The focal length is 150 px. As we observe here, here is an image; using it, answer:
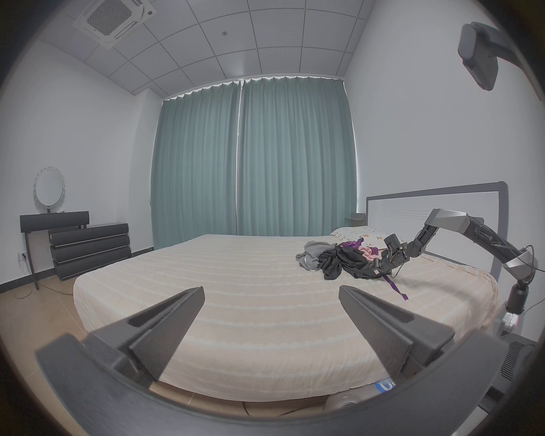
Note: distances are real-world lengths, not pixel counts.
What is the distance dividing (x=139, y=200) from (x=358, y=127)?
349.7 cm

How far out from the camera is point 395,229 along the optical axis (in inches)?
41.98

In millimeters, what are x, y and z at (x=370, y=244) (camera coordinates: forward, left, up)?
(970, -737, -201)

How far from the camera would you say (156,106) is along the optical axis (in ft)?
6.126

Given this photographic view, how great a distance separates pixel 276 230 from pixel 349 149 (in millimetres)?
1565

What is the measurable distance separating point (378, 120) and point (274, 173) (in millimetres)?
1419

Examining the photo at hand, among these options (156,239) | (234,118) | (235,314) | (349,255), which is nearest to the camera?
(235,314)

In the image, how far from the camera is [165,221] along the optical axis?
2.130 metres

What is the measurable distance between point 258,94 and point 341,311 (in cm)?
269.4

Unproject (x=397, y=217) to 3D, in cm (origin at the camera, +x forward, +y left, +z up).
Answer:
(104.5, -109.8, 0.4)

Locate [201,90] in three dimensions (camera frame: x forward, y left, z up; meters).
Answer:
(1.931, 1.234, 2.241)

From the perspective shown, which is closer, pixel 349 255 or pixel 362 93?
pixel 349 255

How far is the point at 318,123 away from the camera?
6.051 feet

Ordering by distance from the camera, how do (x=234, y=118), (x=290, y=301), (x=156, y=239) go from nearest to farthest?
(x=290, y=301) < (x=234, y=118) < (x=156, y=239)

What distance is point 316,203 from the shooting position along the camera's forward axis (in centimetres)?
193.3

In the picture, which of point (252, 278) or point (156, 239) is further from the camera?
point (156, 239)

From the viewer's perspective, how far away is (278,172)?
1.940 meters

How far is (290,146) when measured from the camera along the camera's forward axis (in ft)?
6.236

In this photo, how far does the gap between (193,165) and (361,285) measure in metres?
2.435

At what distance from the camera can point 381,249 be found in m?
0.956

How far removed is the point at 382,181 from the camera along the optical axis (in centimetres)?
127.9

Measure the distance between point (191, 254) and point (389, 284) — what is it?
1136mm

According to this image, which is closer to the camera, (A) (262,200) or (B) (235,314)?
(B) (235,314)
